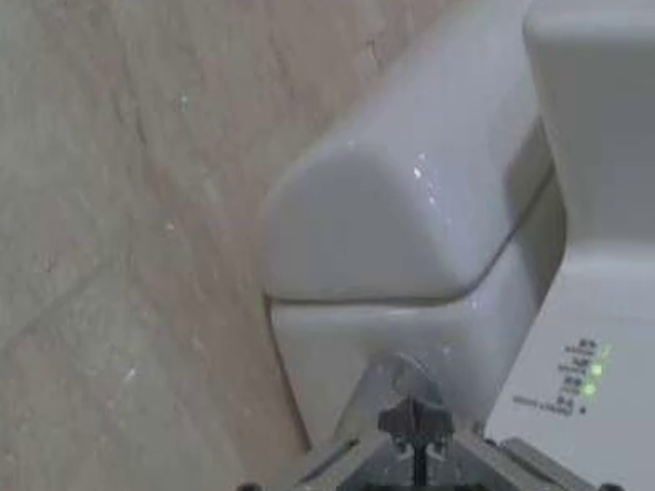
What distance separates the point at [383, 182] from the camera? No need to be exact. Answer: 13 in
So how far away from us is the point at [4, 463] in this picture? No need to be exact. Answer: 9 in
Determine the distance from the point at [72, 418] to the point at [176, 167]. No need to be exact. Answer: 4 in
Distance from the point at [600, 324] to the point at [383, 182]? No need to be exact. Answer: 5 in
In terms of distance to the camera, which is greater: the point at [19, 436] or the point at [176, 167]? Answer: the point at [176, 167]
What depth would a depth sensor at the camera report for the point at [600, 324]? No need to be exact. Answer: 10 in
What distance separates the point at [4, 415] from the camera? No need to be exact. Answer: 9 in
